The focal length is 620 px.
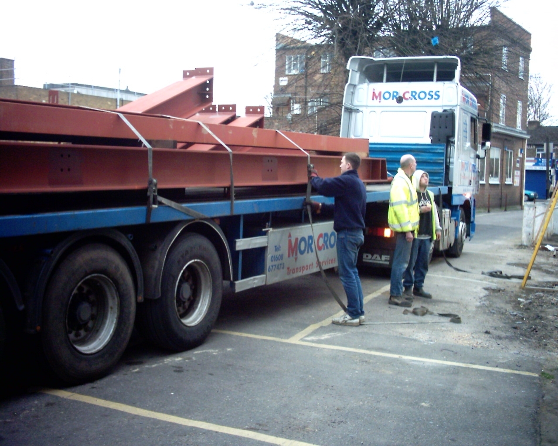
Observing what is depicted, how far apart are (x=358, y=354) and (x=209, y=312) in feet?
4.76

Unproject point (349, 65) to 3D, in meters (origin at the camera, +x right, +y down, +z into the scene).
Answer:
(1.31, -2.92, 11.53)

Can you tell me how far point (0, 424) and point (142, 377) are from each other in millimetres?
1212

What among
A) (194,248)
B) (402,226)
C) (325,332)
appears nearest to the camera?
(194,248)

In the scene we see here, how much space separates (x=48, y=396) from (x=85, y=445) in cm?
90

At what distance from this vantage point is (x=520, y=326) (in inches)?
281

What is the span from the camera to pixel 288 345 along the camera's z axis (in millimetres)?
6000

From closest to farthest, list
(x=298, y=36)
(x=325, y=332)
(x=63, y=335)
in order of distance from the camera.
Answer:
(x=63, y=335), (x=325, y=332), (x=298, y=36)

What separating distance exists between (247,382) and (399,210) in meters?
3.80

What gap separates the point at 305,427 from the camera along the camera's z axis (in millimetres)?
4043

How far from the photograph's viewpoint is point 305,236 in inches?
284

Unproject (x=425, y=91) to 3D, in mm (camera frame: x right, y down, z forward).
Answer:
(2638, -2379, 11180)

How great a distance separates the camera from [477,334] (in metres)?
6.70

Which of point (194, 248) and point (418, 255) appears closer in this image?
point (194, 248)

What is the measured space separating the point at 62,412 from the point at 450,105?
891 cm

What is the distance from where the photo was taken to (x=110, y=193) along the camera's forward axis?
16.3 ft

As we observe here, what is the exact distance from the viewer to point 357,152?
27.7 feet

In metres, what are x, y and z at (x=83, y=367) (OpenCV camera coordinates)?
(-1.44, 1.07, 4.56)

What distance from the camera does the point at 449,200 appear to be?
37.9ft

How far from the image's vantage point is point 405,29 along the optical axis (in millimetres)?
18219

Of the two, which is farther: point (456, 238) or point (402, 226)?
point (456, 238)

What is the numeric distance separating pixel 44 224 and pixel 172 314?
167cm
